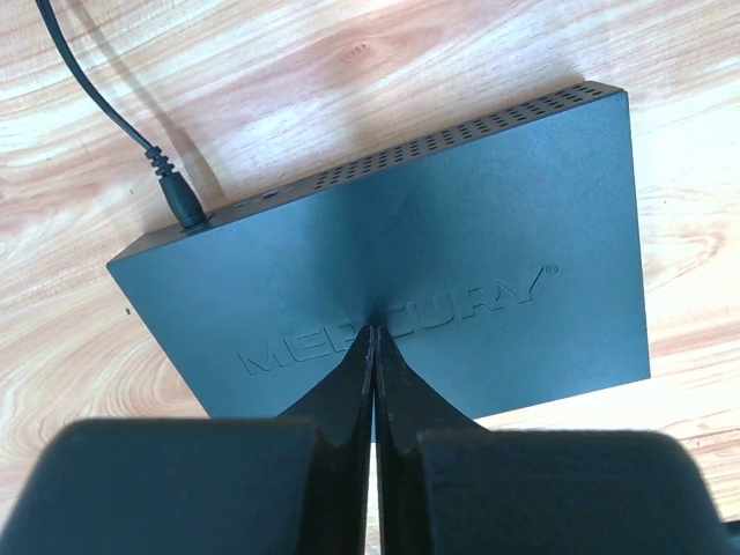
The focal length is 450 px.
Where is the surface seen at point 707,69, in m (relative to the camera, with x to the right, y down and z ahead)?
(0.098, -0.063, 0.132)

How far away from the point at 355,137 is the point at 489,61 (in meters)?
0.046

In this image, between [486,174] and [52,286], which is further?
[52,286]

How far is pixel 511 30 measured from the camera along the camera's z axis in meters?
0.129

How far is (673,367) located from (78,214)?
23.7 cm

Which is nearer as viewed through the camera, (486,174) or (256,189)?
(486,174)

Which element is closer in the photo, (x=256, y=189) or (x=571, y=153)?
(x=571, y=153)

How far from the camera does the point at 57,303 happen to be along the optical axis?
0.177 meters

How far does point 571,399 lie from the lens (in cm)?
19.3

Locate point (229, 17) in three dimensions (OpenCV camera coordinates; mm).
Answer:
(-43, -76, 129)

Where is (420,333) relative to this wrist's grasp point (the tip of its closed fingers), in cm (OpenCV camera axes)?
(1.5, -0.3, 0.0)

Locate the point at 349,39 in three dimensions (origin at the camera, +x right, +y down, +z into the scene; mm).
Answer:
(-8, -71, 131)

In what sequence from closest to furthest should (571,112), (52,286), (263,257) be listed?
(571,112) → (263,257) → (52,286)

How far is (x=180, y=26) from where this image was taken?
5.14 inches

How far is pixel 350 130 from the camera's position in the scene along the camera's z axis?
0.471ft

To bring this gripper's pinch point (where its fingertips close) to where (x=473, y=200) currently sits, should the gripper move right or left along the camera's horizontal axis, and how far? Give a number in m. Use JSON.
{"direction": "right", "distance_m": 0.028}

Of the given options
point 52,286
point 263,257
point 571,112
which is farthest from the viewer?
point 52,286

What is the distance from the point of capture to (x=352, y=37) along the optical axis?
13.1cm

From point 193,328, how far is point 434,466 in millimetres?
136

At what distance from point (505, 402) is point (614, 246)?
6.6 cm

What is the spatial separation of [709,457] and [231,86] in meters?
0.255

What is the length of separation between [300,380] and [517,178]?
99mm

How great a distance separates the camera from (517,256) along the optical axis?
5.32 inches

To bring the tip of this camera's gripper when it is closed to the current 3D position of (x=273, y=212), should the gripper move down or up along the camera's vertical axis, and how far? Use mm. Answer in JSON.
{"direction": "up", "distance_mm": 40}

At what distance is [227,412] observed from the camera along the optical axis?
0.552 ft

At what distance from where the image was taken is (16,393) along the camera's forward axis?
0.201 m

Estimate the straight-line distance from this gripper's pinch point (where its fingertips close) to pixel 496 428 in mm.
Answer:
92
